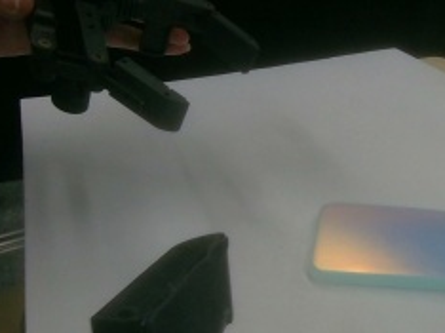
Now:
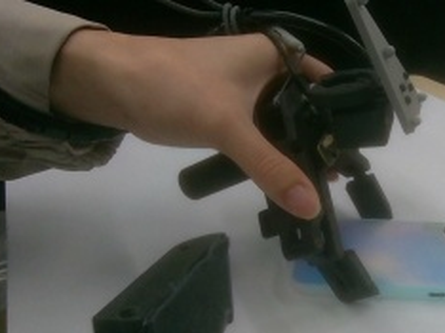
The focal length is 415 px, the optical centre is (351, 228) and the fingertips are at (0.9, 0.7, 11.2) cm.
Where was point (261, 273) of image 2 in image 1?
[278, 257]
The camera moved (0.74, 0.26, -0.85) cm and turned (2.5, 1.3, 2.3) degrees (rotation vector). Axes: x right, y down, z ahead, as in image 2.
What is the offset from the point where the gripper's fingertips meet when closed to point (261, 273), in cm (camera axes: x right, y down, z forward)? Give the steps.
Same point in image 1: (278, 257)
Lens distortion: small
Corrected for the turn = (278, 257) rotated by (-2.5, -1.3, -2.3) degrees = (270, 279)
Shift in x = 270 - 261 = 9 px, too small to triangulate
Depth ≈ 28.7 cm
Right of the camera = (x - centre x) · depth / focal length = (261 - 351) · 28.7 / 415 = -6.2 cm
Down from the camera = (y - centre y) · depth / focal length = (273 - 228) · 28.7 / 415 = 3.1 cm
From the fingertips = (right, down, depth) - fingertips = (-6.2, 3.1, 28.7) - (0.9, 0.7, 11.2) = (-7.1, 2.4, 17.5) cm
Between the fingers? no
